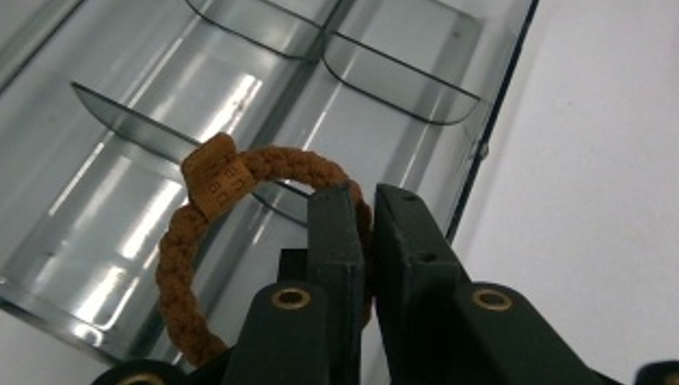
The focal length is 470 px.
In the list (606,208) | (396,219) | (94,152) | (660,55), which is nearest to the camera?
(396,219)

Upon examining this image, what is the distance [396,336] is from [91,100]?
122mm

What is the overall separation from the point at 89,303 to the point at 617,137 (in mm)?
208

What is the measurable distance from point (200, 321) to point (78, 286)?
8.2 centimetres

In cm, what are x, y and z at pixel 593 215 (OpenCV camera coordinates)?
(9.7, 0.9, 18.2)

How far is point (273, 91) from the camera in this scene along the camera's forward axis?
0.18 meters

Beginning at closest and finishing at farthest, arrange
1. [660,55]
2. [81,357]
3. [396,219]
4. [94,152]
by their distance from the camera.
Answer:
[396,219] < [81,357] < [94,152] < [660,55]

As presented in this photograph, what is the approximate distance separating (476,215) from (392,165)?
36 millimetres

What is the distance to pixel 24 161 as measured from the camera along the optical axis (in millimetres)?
154

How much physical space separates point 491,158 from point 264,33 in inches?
3.93

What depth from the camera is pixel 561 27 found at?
8.46 inches

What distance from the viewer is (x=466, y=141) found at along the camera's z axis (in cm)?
18.5

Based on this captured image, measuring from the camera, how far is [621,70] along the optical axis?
21.1cm

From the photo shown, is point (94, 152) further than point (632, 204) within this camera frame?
No

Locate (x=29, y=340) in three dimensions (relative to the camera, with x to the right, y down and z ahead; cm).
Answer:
(-9.3, 4.5, 13.6)

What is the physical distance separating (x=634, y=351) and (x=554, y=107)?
9.7 centimetres

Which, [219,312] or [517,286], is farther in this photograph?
[517,286]

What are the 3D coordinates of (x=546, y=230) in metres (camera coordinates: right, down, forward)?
(0.076, 0.014, 0.177)

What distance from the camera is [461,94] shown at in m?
0.16

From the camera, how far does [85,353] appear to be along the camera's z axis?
0.14 meters

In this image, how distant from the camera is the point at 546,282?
0.17 m

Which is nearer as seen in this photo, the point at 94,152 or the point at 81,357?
the point at 81,357

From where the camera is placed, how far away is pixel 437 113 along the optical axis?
177 millimetres
